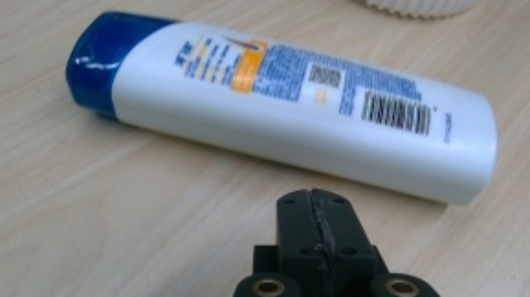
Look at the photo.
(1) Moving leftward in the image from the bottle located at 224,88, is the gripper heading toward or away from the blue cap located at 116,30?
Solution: Toward
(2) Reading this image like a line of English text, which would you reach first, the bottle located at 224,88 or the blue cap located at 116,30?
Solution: The blue cap
